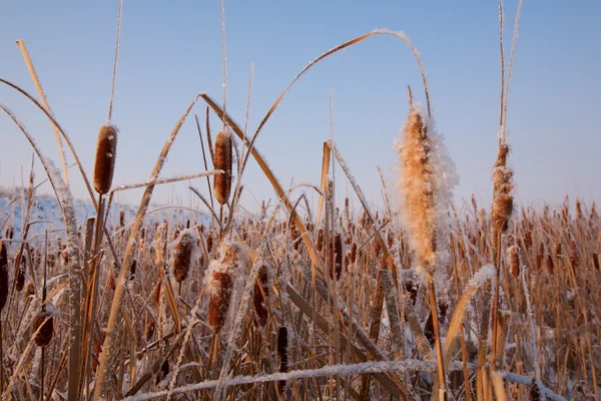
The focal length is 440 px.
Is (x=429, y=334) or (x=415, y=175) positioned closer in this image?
(x=415, y=175)

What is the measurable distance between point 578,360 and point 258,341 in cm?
272

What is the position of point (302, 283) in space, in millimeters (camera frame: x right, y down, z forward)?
(10, 565, 3025)

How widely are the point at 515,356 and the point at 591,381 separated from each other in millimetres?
762

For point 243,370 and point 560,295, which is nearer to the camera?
point 243,370

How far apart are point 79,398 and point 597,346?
333cm

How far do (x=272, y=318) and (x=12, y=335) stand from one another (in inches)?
42.3

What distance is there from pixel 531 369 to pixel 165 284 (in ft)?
9.68

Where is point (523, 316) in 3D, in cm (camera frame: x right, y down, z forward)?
(185, 96, 368)

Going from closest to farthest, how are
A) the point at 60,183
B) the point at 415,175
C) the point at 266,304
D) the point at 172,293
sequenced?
the point at 415,175
the point at 60,183
the point at 266,304
the point at 172,293

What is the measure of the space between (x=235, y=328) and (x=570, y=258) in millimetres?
3870

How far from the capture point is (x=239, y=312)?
2.67 ft

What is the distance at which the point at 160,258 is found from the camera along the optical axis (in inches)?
52.4

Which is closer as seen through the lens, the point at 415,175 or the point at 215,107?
the point at 415,175

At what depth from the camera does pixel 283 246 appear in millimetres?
1369

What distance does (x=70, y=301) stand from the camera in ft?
2.59

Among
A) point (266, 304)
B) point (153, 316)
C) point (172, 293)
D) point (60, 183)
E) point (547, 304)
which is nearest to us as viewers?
point (60, 183)

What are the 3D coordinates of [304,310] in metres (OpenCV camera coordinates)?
(0.01, 0.29, 1.15)

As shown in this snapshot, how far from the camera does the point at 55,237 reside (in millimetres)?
4816

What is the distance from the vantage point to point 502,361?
0.86 meters

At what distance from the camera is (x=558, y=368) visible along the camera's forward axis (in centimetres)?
298

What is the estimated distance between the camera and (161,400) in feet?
4.27

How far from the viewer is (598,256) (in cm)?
388
